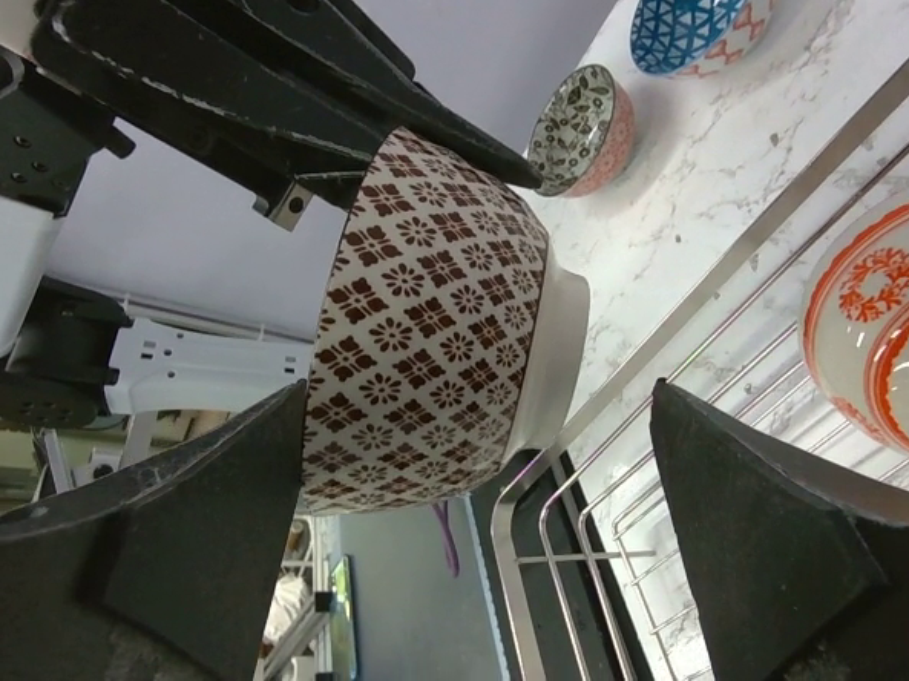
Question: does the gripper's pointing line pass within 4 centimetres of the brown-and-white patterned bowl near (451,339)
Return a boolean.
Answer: true

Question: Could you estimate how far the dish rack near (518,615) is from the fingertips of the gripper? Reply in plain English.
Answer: The dish rack near (518,615) lies roughly 24.5 centimetres from the fingertips.

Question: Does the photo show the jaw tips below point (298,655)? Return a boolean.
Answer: False.

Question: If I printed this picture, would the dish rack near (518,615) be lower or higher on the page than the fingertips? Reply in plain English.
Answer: The dish rack near (518,615) is lower in the picture.

